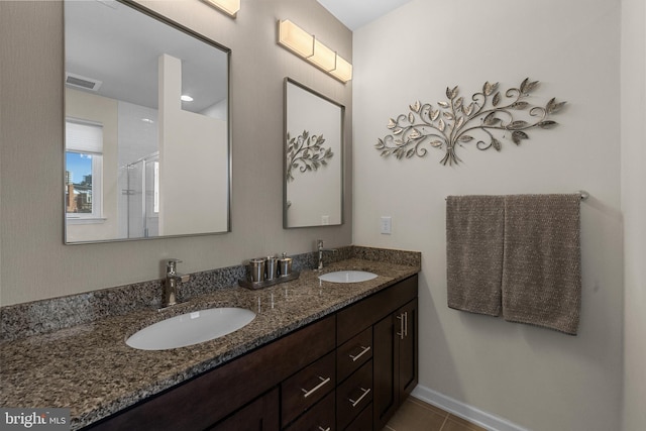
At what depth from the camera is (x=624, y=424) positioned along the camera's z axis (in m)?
1.18

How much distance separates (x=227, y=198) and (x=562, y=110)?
1.69 m

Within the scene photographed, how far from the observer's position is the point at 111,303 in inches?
37.9

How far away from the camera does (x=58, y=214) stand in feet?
2.88

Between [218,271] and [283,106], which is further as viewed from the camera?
[283,106]

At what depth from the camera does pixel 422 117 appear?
1.79 meters

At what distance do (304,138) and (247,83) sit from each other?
477 millimetres

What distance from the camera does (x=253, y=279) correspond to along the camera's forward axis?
1331 mm

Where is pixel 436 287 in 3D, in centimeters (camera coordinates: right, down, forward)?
(73, 46, 176)

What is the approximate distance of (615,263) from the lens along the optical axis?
1.24 meters

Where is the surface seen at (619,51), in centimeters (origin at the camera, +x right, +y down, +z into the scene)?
(131, -72, 122)

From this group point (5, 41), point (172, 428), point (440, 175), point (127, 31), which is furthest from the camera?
point (440, 175)

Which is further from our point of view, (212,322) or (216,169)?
(216,169)

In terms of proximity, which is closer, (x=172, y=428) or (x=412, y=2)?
(x=172, y=428)

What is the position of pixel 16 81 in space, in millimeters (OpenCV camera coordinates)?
(-897, -393, 806)

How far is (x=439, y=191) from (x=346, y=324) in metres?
1.04

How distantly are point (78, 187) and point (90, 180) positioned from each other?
0.04 meters

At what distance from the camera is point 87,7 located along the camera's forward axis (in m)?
0.93

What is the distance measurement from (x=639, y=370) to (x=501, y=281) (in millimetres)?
547

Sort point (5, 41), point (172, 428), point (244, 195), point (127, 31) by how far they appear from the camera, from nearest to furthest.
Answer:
point (172, 428) → point (5, 41) → point (127, 31) → point (244, 195)

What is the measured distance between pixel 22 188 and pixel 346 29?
7.06ft

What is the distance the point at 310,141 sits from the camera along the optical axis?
181cm

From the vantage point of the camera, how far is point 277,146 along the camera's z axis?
158 centimetres
